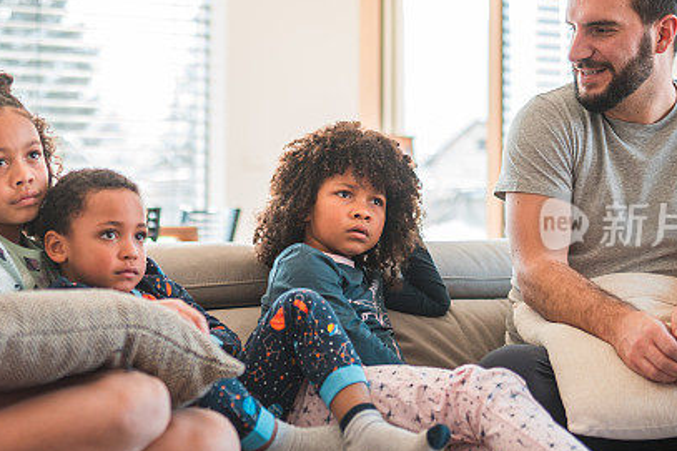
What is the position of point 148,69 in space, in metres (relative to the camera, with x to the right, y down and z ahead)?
(-1.08, -0.89, 6.04)

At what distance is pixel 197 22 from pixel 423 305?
425 cm

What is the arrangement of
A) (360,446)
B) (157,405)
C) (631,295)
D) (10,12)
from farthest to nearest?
(10,12) → (631,295) → (360,446) → (157,405)

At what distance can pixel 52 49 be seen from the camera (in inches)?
227

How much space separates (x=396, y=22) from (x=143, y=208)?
467cm

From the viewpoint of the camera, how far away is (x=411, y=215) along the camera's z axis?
2.24m

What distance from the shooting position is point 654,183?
2.17 metres

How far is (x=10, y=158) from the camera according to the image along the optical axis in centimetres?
178

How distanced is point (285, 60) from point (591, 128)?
419 cm

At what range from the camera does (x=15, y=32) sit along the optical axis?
5659 mm

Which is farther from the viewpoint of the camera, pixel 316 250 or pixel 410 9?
pixel 410 9

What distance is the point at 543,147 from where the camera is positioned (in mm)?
2117

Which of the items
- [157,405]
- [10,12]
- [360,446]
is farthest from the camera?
[10,12]

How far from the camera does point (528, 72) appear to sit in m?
5.26

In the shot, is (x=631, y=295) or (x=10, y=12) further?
(x=10, y=12)

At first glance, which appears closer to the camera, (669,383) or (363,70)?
(669,383)

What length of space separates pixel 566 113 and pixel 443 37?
3.94 meters

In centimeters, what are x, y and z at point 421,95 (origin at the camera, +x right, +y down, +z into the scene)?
(47, -74, 620)

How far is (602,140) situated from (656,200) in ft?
0.51

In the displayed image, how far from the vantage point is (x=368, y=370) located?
6.17ft

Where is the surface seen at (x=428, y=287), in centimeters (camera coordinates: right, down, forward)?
(19, 13, 229)

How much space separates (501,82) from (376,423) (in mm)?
3928

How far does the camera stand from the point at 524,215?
6.89 ft
